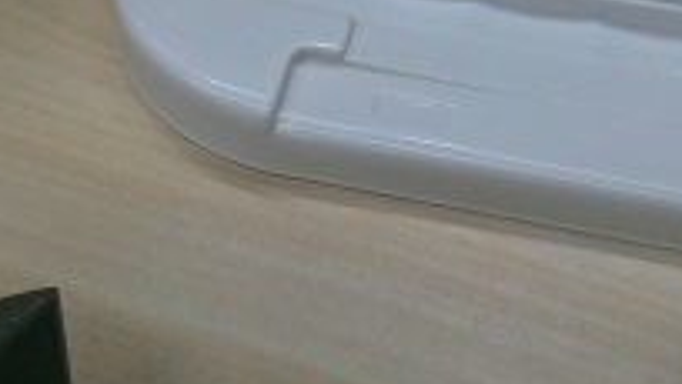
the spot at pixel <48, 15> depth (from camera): 139 mm
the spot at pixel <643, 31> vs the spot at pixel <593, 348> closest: The spot at pixel <593, 348>
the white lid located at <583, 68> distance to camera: 119 mm
